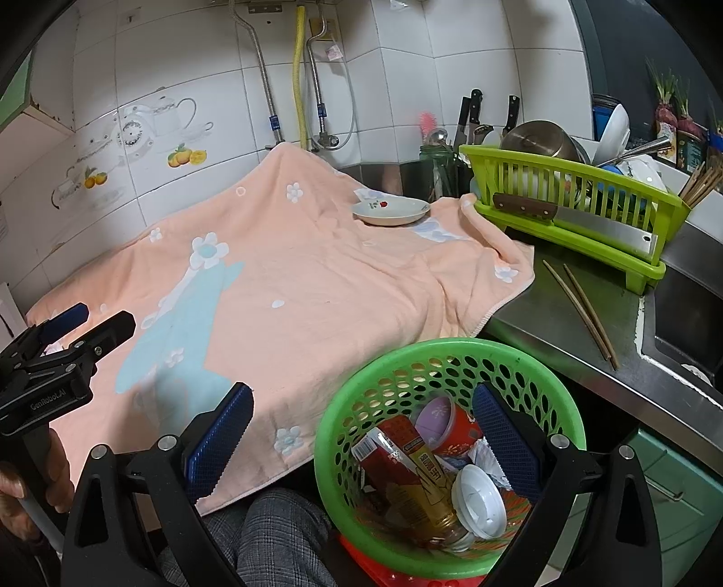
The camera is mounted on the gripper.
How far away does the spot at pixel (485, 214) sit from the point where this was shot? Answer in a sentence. In camera coordinates, the spot at pixel (485, 214) has a depth of 46.0 centimeters.
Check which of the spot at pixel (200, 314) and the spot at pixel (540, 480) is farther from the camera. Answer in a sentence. Between the spot at pixel (200, 314) and the spot at pixel (540, 480), the one lying at greater depth is the spot at pixel (200, 314).
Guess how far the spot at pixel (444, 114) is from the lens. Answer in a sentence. From the lens, the spot at pixel (444, 114) is about 69.6 centimeters away.
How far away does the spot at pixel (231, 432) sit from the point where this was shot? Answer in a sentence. The distance between the camera and the spot at pixel (231, 432) comes out to 8.5 centimeters.
